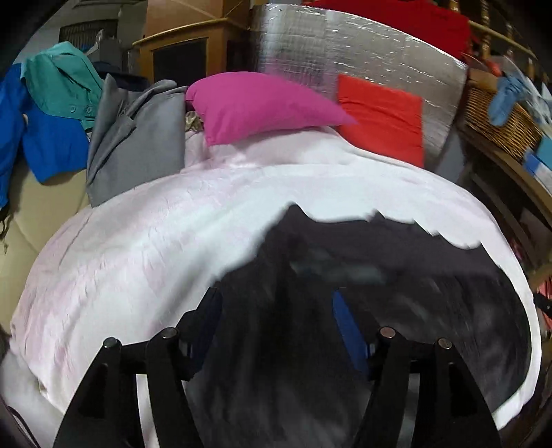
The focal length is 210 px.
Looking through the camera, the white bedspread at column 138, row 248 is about 276 mm away.
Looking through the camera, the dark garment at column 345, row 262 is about 253 mm away.
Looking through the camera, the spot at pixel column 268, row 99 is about 385 mm away.
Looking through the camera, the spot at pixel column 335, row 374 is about 137 mm away.
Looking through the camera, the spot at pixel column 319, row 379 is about 134 mm away.
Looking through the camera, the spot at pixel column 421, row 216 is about 382 mm away.
